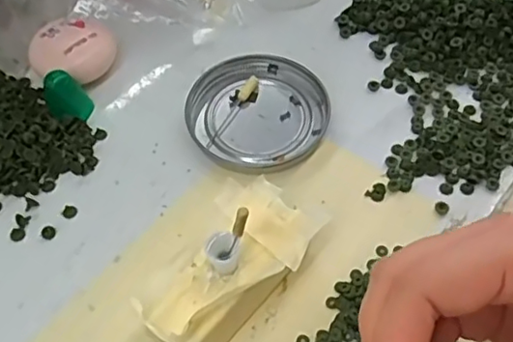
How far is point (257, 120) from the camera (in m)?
0.334
